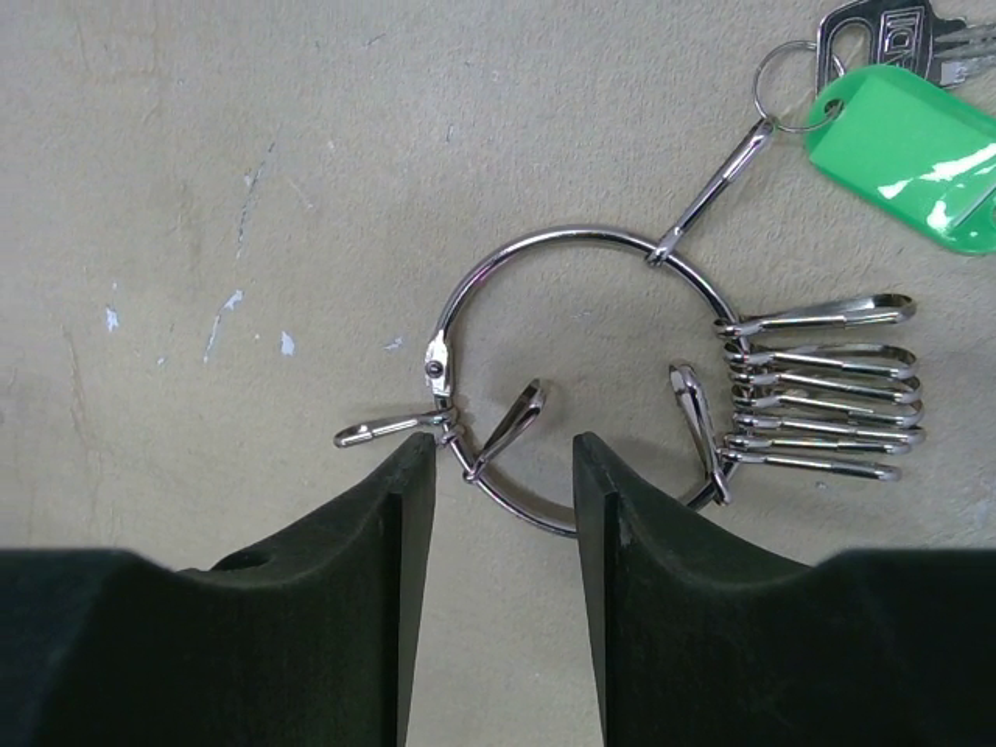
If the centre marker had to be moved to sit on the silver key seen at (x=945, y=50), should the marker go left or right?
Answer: Right.
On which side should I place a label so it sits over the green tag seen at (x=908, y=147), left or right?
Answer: Right.
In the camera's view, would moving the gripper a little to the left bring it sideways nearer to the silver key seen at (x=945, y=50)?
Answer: No.
